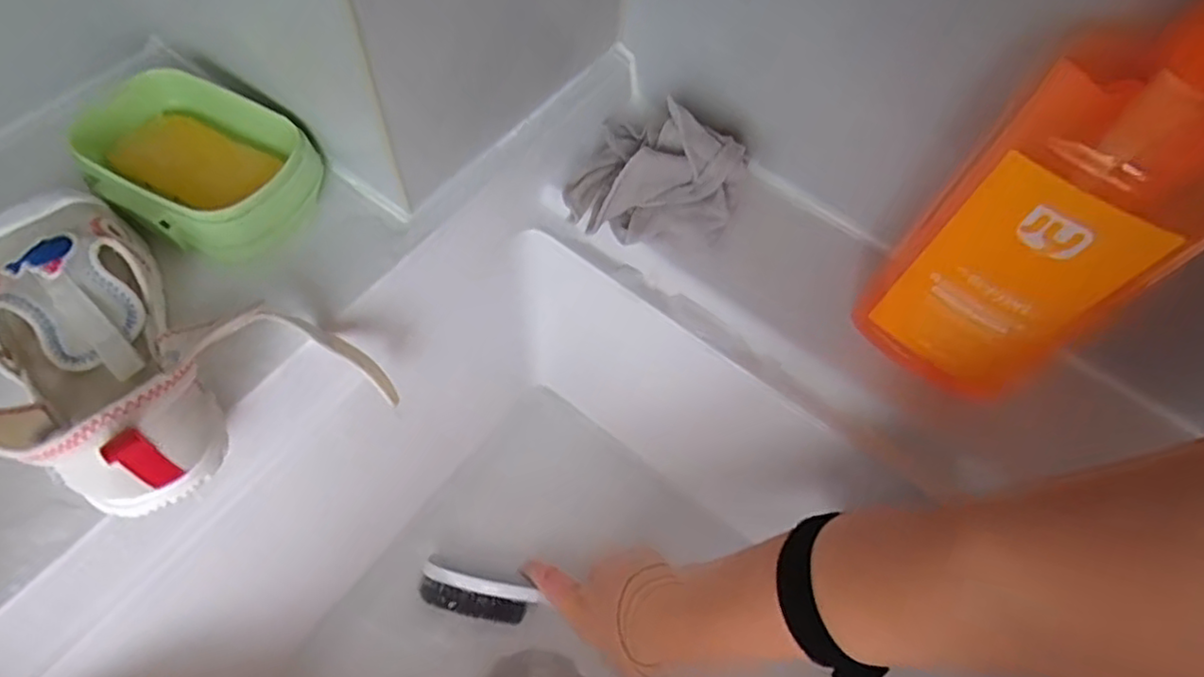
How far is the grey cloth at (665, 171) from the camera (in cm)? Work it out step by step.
Edge pixels: (562, 191), (737, 191)
True size ≈ 11.1 cm
Apparent size = 737 − 562 = 175 px
Focal length ≈ 660 px
Depth = focal length × true size / apparent size = 660 × 11.1 / 175 = 41.9 cm
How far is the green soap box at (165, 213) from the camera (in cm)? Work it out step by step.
Edge pixels: (88, 109), (308, 218)
True size ≈ 13.5 cm
Apparent size = √((308 − 88)² + (218 − 109)²) = 246 px
Depth = focal length × true size / apparent size = 660 × 13.5 / 246 = 36.2 cm
